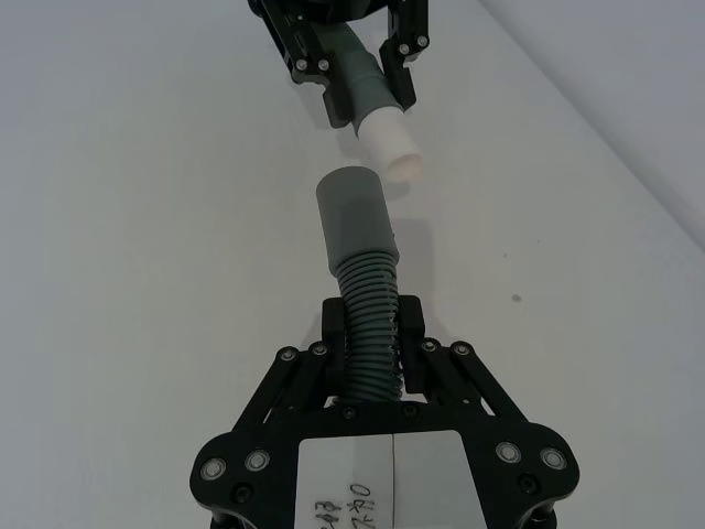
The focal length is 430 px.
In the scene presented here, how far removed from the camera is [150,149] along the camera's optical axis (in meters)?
0.245

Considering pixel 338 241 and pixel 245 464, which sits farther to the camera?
pixel 338 241

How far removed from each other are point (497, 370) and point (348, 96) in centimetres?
14.2

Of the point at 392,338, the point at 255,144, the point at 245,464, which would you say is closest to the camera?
the point at 245,464

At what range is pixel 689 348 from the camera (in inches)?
8.67

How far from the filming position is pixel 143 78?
0.879 feet

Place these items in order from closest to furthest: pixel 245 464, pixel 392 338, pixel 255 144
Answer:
pixel 245 464 → pixel 392 338 → pixel 255 144

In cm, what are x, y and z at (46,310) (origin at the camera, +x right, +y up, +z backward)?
(-14.3, -2.1, -20.0)

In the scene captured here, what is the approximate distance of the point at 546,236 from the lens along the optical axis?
0.243 m

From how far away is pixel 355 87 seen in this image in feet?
0.583

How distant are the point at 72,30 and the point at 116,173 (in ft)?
0.413

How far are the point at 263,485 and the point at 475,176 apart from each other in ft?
0.691

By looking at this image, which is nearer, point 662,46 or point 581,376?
point 581,376

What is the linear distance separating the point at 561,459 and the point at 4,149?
0.298m

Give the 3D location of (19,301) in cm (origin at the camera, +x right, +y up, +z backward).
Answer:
(-15.7, -1.7, -20.0)

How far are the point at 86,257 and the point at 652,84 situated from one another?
38.5 centimetres

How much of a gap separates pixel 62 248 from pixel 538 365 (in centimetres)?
24.2

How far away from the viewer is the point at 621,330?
0.222 meters

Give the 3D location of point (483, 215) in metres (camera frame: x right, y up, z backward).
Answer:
(0.073, 0.028, -0.245)

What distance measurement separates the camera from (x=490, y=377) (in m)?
0.139

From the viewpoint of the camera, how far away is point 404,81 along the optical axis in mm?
183

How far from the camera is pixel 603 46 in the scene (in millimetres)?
328

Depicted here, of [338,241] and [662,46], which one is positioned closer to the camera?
[338,241]
